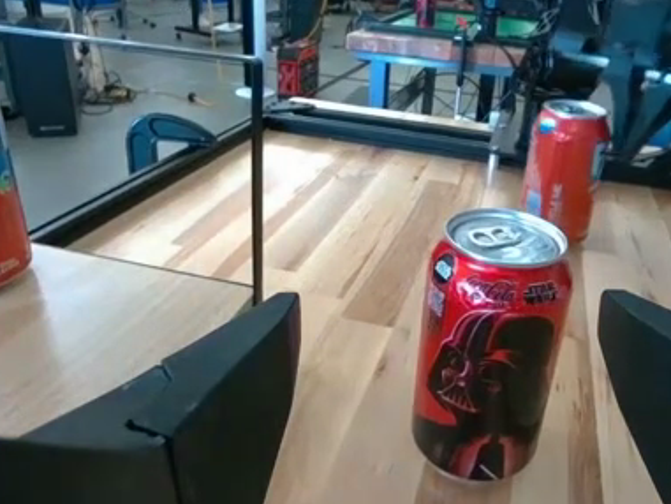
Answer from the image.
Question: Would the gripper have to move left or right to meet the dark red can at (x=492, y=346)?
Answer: Right.

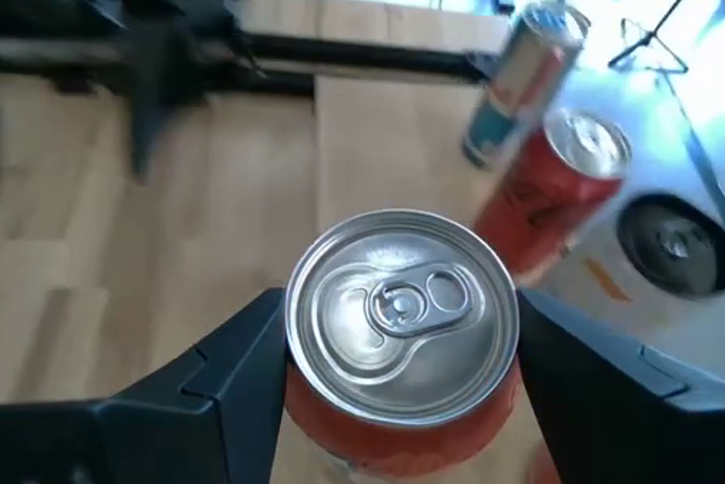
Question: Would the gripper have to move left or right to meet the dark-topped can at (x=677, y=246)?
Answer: Right.

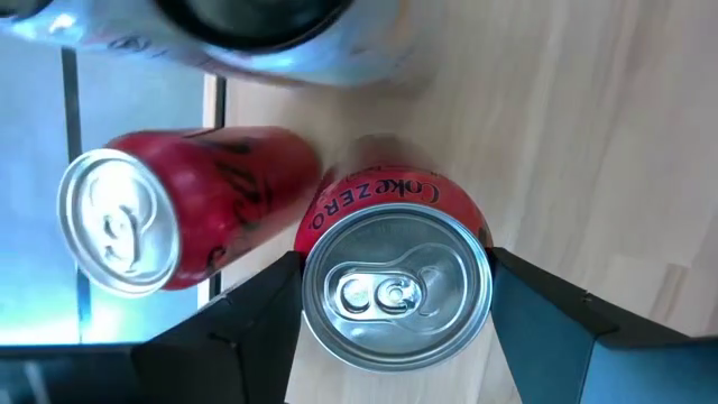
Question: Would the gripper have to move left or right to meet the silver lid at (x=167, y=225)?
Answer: Left.

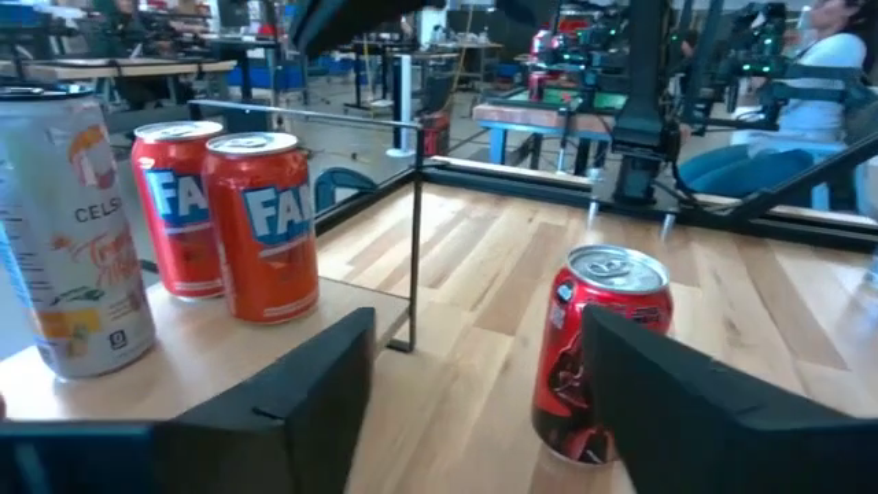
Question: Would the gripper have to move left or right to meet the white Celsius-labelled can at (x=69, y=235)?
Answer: Left.

